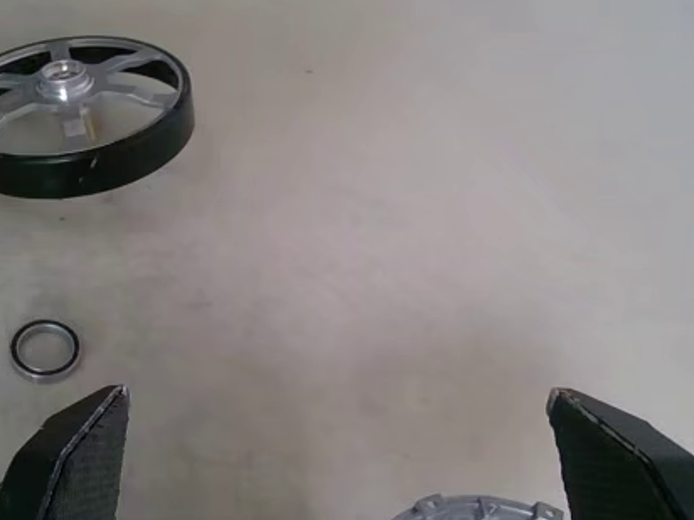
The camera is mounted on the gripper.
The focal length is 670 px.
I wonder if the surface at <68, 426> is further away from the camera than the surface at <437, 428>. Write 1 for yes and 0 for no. 0
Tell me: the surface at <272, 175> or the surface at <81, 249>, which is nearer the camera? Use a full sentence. Comparing the surface at <272, 175> and the surface at <81, 249>, the smaller distance from the camera belongs to the surface at <81, 249>.
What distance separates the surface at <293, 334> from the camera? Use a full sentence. Measured from the camera, the surface at <293, 334> is 0.216 meters away.
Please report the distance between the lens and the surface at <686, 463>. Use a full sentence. The surface at <686, 463> has a depth from the camera of 0.083 meters.
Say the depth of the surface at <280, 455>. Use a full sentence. The surface at <280, 455> lies at roughly 0.185 meters from the camera.
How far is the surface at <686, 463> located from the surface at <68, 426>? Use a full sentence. Measured point to point, the surface at <686, 463> and the surface at <68, 426> are 0.078 meters apart.
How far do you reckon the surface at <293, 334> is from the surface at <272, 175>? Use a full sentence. The distance from the surface at <293, 334> to the surface at <272, 175> is 0.077 meters.
